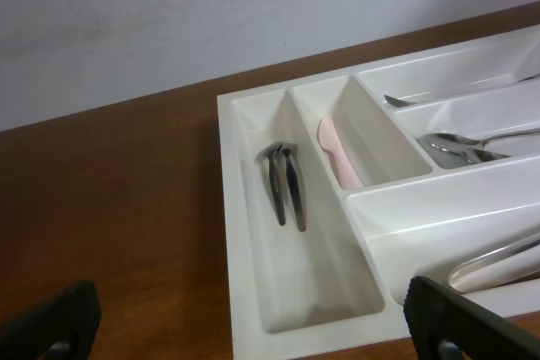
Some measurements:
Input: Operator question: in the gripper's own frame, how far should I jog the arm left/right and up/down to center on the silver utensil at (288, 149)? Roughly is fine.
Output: Right 0.04 m, down 0.06 m.
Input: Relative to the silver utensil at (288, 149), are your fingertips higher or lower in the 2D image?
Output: Lower.
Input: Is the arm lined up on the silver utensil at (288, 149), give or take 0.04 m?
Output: No
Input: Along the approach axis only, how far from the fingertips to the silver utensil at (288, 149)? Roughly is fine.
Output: Approximately 0.28 m.
